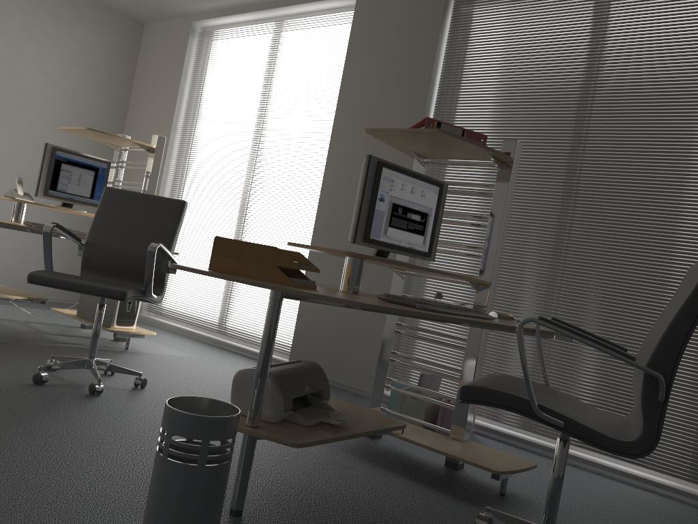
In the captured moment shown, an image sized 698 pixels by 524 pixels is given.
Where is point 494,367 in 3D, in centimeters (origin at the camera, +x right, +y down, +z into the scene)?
(90, 65, 372)

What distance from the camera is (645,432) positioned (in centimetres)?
164

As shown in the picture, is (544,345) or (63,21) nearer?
(544,345)

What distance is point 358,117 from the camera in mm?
4505

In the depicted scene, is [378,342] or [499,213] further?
[378,342]

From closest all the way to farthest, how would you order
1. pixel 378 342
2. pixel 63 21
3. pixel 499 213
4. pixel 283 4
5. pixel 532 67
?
1. pixel 499 213
2. pixel 532 67
3. pixel 378 342
4. pixel 283 4
5. pixel 63 21

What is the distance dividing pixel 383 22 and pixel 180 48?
241 centimetres

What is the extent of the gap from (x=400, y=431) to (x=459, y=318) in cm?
60

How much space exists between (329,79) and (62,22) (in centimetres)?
278

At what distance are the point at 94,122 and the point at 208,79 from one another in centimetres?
132

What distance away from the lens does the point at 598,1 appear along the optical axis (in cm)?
363

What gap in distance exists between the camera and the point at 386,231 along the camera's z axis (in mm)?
2601

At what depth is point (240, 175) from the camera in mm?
5456

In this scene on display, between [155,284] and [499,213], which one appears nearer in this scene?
[499,213]

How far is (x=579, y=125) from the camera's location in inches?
142

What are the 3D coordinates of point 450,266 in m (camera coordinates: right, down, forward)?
(0.67, 0.03, 3.98)

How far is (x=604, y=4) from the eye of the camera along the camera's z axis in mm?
3605

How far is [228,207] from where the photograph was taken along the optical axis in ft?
18.0

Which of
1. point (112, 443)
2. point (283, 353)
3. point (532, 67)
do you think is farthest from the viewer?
point (283, 353)

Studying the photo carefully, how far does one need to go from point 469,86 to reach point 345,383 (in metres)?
2.22

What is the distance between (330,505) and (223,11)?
4834 mm

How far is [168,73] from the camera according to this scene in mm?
5979

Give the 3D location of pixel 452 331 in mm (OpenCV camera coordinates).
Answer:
(669, 448, 3918)
